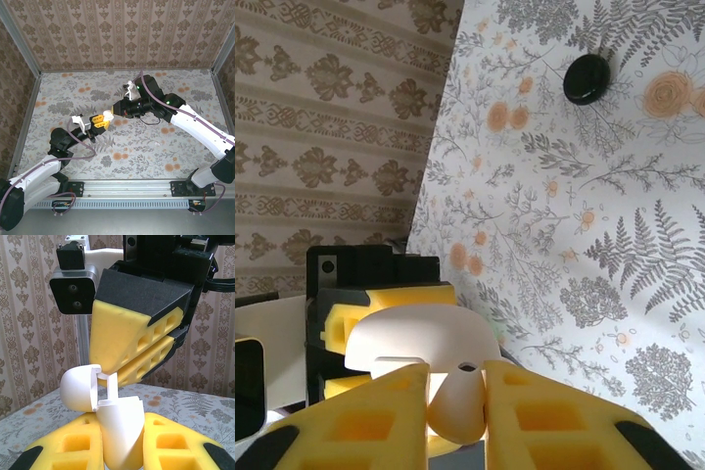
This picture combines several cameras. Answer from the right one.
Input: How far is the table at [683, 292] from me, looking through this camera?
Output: 12.9 in
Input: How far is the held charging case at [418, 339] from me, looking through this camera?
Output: 4.1 in
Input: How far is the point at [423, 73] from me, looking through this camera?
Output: 25.8 in
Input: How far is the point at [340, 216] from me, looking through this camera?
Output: 26.3 in
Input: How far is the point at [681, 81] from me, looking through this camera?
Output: 13.1 in
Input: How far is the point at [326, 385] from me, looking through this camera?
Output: 6.0 in
